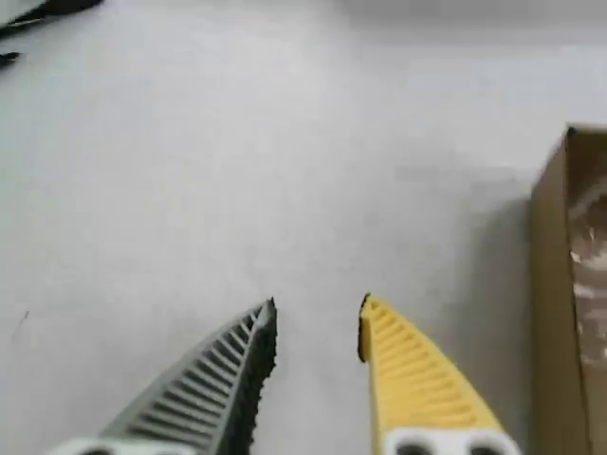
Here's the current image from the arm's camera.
Q: Estimate the distance from the camera to the white table @ (190, 142). Report lengths in inches. Number only.
A: 11.8
Q: Which one is farther, camera-wise: pixel (85, 38) or pixel (492, 42)?
A: pixel (85, 38)
Q: From where this photo was taken, how far away is pixel (55, 41) (inches)? Number only.
A: 15.8
